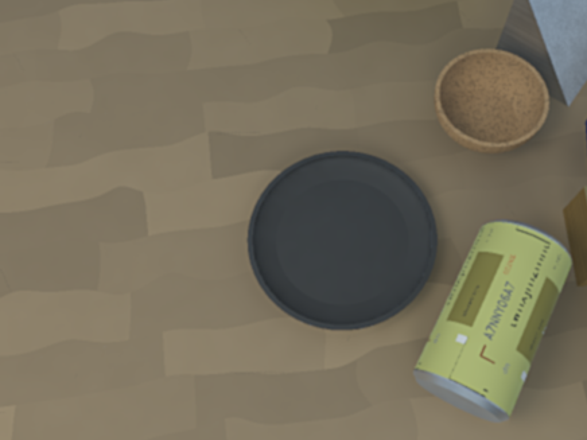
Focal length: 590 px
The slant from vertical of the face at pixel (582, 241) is 0 deg.
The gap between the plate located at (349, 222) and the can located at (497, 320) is 2.2cm.
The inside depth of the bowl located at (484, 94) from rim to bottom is 3.0cm.
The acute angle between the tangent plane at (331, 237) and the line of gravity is 90 deg.
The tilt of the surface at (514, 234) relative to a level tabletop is 23 deg.
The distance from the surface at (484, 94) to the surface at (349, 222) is 16.1cm.
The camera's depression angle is 68 deg.
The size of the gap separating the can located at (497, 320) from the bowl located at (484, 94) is 6.4cm.
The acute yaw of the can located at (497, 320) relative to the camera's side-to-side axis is 61 deg.
